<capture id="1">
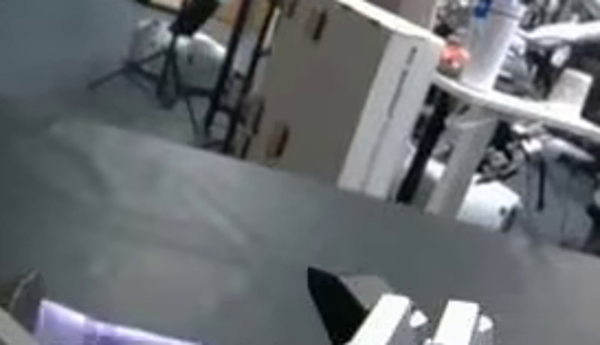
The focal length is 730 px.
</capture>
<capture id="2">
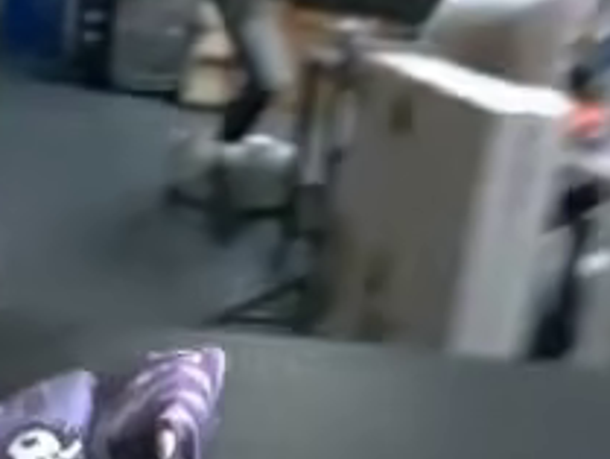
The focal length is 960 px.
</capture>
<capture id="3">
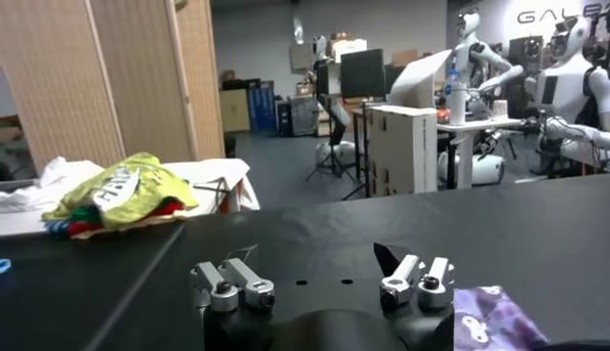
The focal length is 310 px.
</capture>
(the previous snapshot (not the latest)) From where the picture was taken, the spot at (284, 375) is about 63.5 cm away.
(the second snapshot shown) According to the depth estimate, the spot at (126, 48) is 624.0 cm from the camera.
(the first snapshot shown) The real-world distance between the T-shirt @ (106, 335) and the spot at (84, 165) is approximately 27.2 cm.
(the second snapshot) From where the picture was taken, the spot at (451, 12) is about 306.9 cm away.
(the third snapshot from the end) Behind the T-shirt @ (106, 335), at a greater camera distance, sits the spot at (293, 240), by 27.2 cm.
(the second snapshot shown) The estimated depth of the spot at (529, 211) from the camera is 147.3 cm.
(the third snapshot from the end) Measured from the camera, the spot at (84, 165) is 52.2 cm away.
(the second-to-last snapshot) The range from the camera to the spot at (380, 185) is 184.2 cm.
